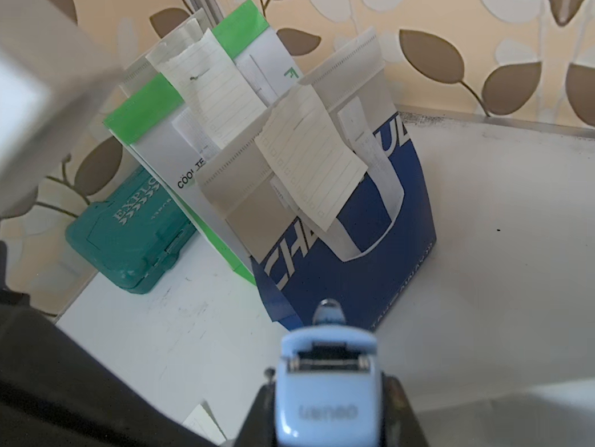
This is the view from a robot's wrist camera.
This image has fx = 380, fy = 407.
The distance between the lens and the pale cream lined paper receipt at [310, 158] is 32 cm.
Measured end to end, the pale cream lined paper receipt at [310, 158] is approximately 10 cm.
